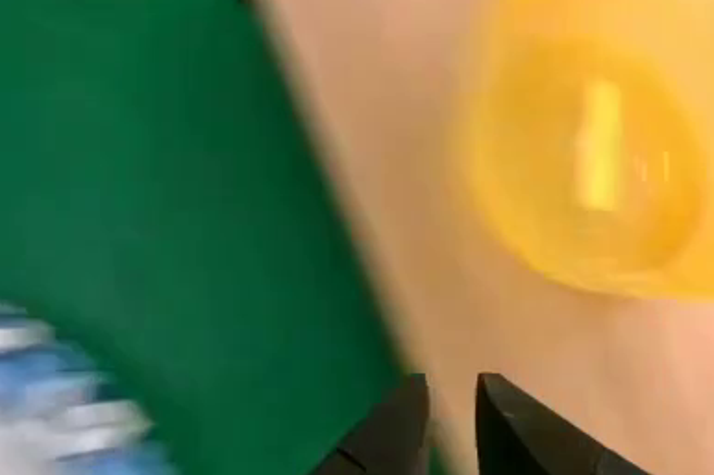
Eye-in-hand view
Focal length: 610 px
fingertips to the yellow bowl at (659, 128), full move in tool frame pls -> right by 6.7 cm / up by 4.2 cm / forward by 10.7 cm
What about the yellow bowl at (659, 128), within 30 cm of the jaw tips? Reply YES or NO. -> YES
